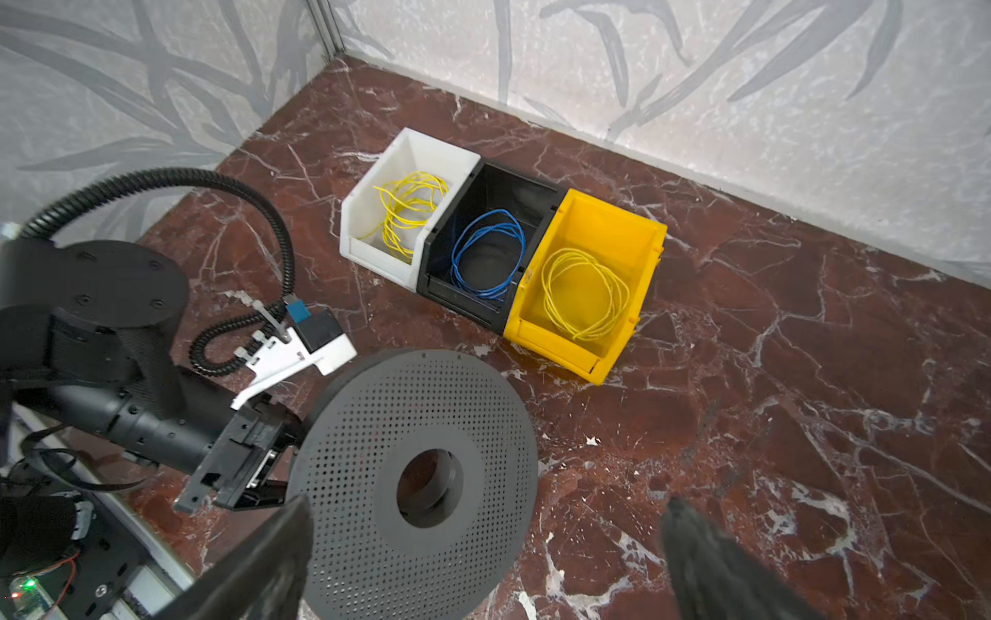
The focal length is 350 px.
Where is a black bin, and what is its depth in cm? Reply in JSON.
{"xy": [497, 188], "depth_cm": 46.8}
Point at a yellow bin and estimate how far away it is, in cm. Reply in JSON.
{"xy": [593, 227], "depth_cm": 43.6}
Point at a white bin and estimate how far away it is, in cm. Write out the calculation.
Location: (414, 151)
Endpoints: (368, 268), (432, 137)
Span in pixels = √((432 − 368)² + (268 − 137)²) = 146 px
Real span ≈ 18.7 cm
Depth = focal length × real span / span in pixels = 350 × 18.7 / 146 = 44.8 cm
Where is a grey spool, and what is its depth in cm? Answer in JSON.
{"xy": [390, 567], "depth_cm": 25.0}
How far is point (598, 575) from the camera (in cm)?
33.3
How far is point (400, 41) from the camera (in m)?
0.655
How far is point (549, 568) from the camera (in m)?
0.338
